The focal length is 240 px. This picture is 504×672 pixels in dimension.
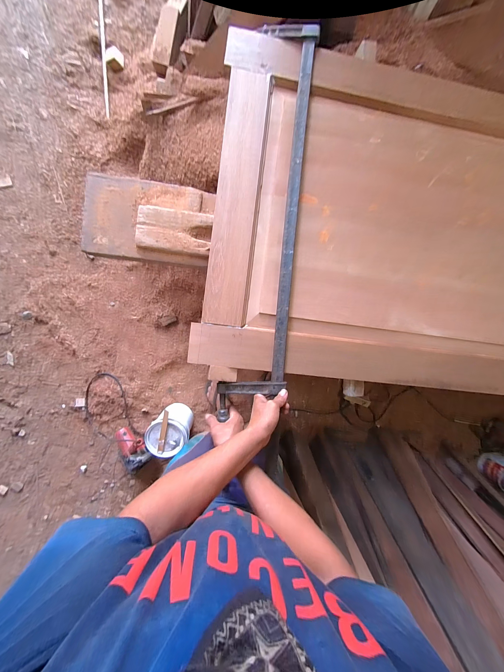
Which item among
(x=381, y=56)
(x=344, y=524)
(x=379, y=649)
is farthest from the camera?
(x=344, y=524)

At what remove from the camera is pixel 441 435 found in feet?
5.017

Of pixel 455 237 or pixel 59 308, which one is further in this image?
pixel 59 308

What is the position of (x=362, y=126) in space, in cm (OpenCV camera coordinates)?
(28.2, -53.3, 60.4)

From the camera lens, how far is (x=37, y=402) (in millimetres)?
1252

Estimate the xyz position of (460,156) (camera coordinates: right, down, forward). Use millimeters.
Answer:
(555, -476, 631)

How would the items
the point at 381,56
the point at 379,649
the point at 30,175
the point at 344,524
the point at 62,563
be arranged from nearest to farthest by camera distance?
the point at 379,649 → the point at 62,563 → the point at 381,56 → the point at 344,524 → the point at 30,175

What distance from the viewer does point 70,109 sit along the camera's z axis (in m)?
1.134

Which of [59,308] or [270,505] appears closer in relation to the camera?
[270,505]

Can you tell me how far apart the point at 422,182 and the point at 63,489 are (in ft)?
6.644

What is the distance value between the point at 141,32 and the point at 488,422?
9.355 ft

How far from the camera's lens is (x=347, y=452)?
1302 millimetres

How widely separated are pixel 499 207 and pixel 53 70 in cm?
189.4

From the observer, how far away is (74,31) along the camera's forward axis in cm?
111.0

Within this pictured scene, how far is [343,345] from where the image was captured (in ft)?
2.018

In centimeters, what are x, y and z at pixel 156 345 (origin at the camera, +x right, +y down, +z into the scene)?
(-50.7, 5.0, 126.0)

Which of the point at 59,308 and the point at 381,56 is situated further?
the point at 59,308

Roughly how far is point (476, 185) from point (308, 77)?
519 millimetres

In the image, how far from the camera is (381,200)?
617 millimetres

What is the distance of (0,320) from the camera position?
3.925ft

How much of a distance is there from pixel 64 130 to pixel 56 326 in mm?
953

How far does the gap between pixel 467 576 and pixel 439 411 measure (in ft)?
2.687

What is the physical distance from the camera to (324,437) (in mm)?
1411
